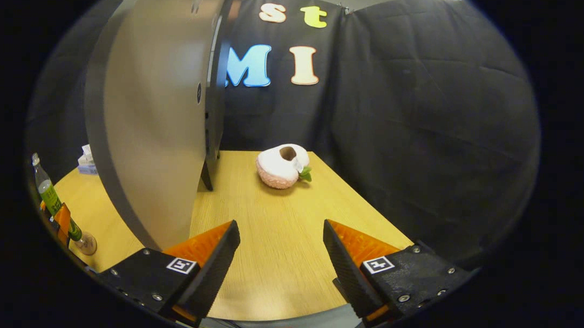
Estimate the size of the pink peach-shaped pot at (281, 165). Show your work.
True size ≈ 16.6 cm
Edge pixels: (258, 175), (309, 158)
Size in the image = √((309 − 258)² + (175 − 158)²) = 54 px
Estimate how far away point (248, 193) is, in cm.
48.2
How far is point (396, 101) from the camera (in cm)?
67.0
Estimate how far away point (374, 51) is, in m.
0.73
